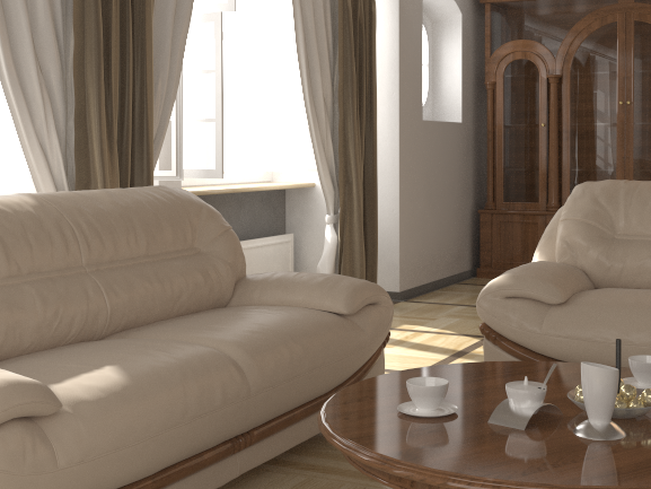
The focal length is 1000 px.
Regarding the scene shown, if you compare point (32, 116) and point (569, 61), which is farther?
point (569, 61)

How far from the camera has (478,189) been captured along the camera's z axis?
823 centimetres

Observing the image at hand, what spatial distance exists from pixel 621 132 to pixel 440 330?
268cm

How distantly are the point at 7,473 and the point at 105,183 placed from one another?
2217 millimetres

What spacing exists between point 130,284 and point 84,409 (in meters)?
0.95

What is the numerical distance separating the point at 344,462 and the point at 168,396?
95 centimetres

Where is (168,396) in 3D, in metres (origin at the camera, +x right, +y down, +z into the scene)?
(-0.40, 0.39, 2.62)

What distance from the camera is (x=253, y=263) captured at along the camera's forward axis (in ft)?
22.0

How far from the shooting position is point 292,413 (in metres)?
3.22

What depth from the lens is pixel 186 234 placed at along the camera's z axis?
3.71 m

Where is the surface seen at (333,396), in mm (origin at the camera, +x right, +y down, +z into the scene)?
(22, 397, 2650)

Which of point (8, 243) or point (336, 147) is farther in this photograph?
point (336, 147)

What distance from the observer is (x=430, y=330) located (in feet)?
18.9

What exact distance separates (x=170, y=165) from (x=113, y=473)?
318 centimetres

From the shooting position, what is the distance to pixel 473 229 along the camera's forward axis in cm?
814

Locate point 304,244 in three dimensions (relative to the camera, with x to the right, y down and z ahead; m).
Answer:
(-0.15, 0.00, 7.20)

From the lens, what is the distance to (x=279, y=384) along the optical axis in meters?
3.08

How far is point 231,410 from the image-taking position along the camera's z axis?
285cm

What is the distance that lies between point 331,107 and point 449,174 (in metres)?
1.69

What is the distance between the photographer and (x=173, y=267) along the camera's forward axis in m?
3.53

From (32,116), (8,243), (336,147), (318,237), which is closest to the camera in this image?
(8,243)

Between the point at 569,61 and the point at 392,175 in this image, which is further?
the point at 569,61

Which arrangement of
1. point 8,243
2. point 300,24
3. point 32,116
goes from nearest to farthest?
point 8,243, point 32,116, point 300,24
